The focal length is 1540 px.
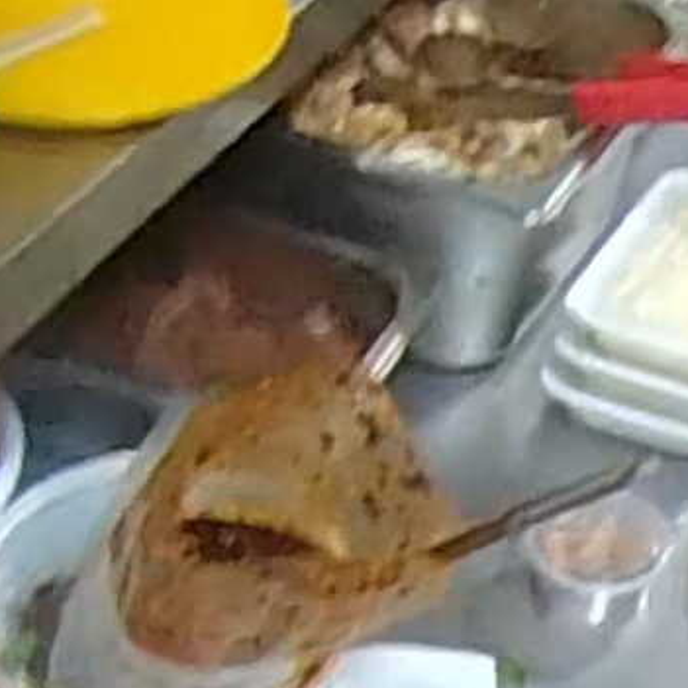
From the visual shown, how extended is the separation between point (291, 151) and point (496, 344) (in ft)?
0.556

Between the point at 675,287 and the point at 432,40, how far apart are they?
25.9 centimetres

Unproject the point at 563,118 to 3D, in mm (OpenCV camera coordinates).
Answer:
(124, -127, 867)

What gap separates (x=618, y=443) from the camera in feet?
2.863

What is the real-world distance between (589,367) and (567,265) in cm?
14.4

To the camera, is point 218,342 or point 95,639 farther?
point 218,342

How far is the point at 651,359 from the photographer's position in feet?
2.629

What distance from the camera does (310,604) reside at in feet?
1.908

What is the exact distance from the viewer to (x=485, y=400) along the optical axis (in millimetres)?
889

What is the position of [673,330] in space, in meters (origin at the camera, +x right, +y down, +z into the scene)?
(0.172, -0.007, 0.801)

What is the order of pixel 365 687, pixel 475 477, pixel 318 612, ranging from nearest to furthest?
pixel 318 612 < pixel 365 687 < pixel 475 477

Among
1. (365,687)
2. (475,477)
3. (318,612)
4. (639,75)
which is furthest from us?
(475,477)

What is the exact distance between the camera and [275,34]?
69.1cm

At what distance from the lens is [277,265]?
2.725 ft

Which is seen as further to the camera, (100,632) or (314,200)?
(314,200)

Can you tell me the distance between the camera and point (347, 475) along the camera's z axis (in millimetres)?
672

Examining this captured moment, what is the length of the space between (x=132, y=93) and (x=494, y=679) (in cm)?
30.7

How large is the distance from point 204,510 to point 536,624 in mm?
166

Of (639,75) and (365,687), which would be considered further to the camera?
(639,75)

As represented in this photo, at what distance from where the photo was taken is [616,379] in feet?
2.692

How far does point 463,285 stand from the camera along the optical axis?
862 mm

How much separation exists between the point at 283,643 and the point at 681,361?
29.6 cm

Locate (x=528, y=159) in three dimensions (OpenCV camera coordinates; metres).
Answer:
(0.109, -0.108, 0.908)
